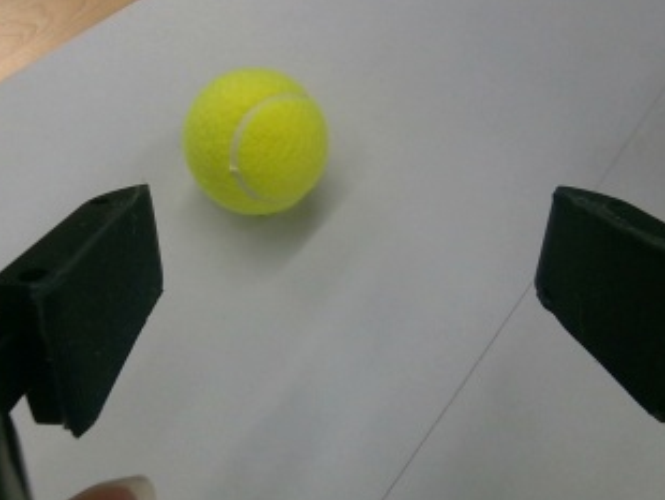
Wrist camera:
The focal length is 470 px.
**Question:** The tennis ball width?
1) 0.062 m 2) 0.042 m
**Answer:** 1

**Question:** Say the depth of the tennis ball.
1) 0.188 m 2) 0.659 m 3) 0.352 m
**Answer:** 1

